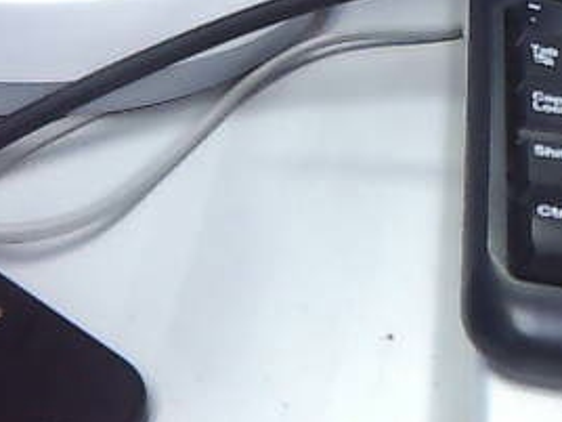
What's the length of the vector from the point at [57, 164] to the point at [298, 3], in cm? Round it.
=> They're about 9 cm apart.
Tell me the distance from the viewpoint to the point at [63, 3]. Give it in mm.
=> Close to 293 mm.
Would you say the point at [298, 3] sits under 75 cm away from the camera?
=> Yes
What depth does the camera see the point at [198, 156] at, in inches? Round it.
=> Looks like 12 in.
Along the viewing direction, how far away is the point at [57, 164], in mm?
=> The depth is 312 mm.
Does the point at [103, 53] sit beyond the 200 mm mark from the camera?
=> Yes
